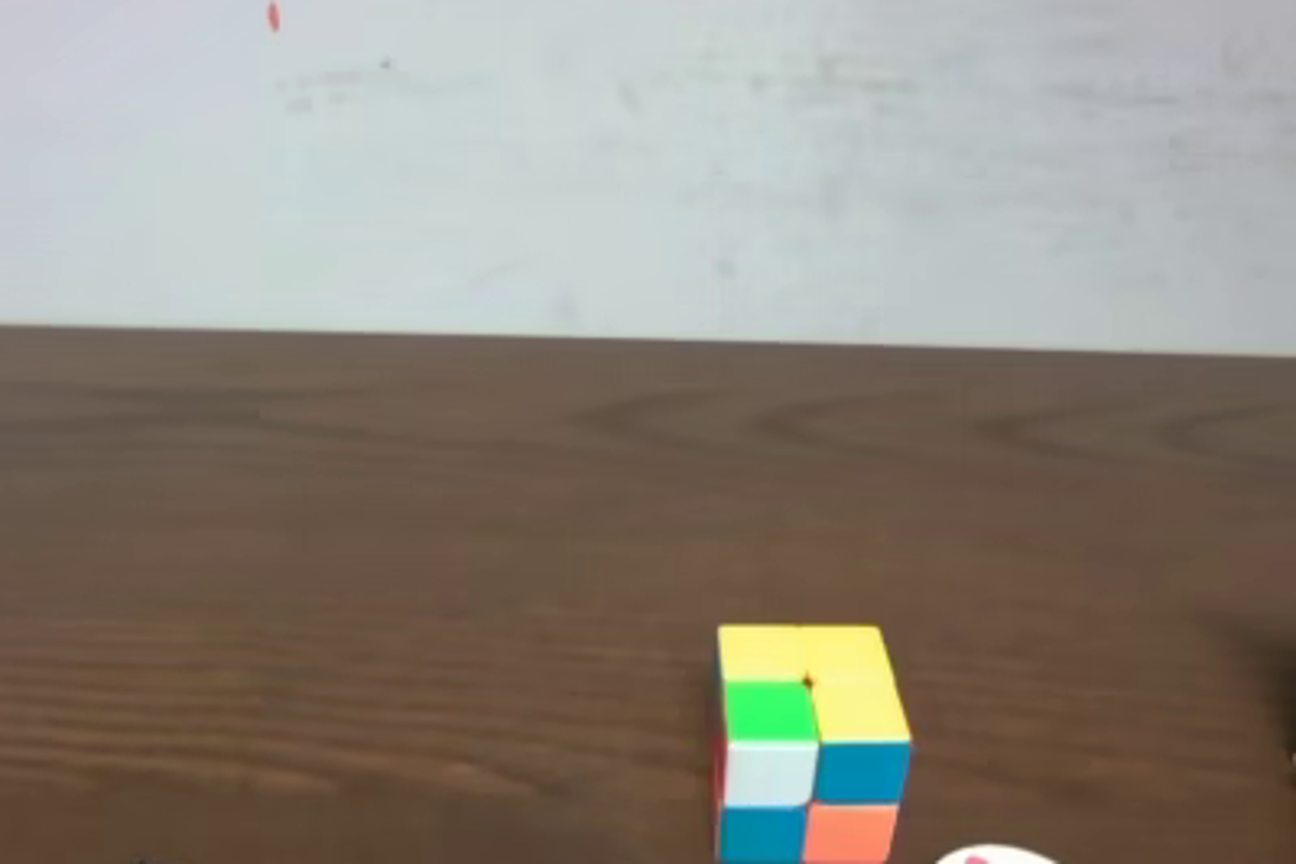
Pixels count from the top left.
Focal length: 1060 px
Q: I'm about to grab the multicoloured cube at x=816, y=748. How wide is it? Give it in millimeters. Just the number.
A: 49
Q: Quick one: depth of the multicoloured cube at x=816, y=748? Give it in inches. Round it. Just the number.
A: 11
